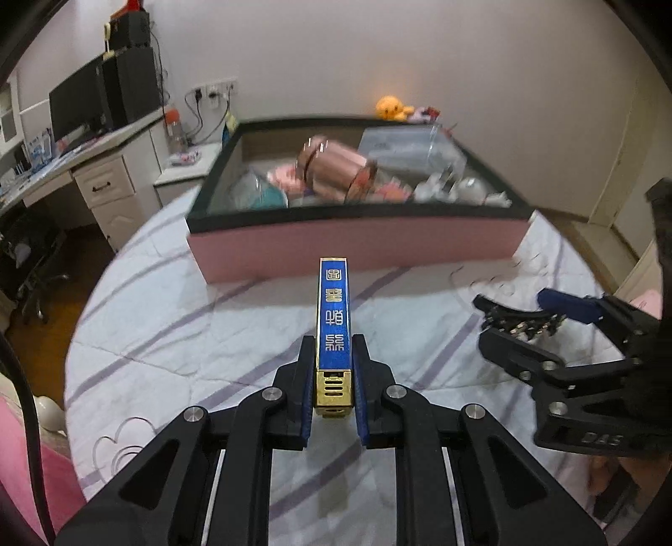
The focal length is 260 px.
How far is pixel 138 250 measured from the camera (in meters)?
0.196

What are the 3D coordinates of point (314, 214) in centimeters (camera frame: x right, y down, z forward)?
(-0.9, -3.7, 15.1)

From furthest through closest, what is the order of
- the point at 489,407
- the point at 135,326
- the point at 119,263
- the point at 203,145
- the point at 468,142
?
the point at 468,142 → the point at 203,145 → the point at 119,263 → the point at 135,326 → the point at 489,407

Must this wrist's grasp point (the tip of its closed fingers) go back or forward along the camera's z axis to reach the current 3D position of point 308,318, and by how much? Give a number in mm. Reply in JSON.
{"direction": "forward", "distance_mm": 29}

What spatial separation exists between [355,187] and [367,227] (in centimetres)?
4.0

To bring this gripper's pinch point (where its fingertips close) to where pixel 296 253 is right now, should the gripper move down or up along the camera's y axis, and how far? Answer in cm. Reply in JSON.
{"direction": "up", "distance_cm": 5.0}

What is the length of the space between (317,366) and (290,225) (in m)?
0.087

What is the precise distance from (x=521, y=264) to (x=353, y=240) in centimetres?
17.3

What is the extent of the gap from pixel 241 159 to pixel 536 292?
35.1 cm

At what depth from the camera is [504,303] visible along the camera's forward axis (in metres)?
0.168

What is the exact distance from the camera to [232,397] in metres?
0.122

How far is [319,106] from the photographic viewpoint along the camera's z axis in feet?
3.511

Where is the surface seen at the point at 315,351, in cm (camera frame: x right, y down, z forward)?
(-0.6, 3.0, 10.2)

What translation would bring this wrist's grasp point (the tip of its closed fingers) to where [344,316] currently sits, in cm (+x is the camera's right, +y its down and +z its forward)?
(0.7, -1.7, -1.8)

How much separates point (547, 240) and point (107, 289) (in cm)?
46.3

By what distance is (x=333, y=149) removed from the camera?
0.178 meters

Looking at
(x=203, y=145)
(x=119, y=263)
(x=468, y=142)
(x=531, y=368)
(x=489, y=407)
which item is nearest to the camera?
(x=531, y=368)

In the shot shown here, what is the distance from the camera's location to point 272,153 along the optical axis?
314 mm

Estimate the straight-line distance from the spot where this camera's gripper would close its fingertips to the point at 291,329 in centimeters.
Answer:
3.3

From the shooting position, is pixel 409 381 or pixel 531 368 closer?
pixel 531 368

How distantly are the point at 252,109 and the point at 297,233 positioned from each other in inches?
48.63

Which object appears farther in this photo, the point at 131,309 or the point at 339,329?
the point at 131,309

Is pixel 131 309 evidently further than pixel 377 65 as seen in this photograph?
No

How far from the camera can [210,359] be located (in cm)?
13.5

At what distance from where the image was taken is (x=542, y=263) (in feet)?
0.656

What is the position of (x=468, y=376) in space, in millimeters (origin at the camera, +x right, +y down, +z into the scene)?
(84, 60, 132)

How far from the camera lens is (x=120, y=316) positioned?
5.79 inches
